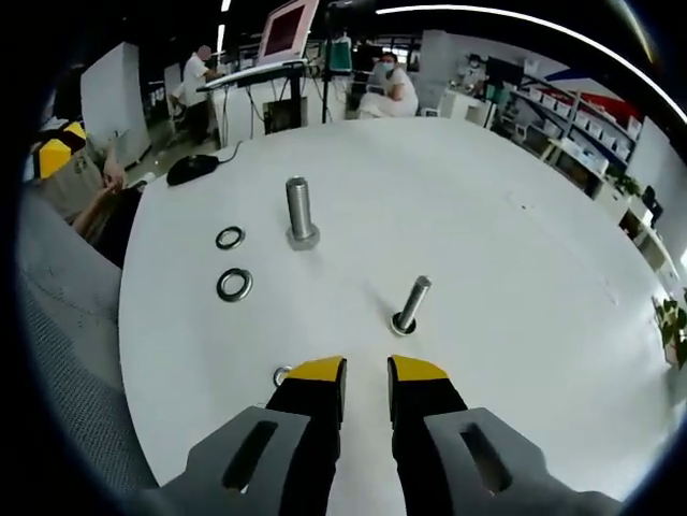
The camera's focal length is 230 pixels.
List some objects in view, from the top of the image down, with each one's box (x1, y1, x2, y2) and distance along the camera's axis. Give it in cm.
white cabinet: [439, 89, 481, 120]; 239.7 cm
black computer mouse: [167, 155, 220, 186]; 30.3 cm
silver metal bolt: [286, 177, 320, 250]; 20.8 cm
metal ring washer: [216, 268, 253, 302]; 17.3 cm
silver metal bolt: [391, 275, 432, 335]; 15.4 cm

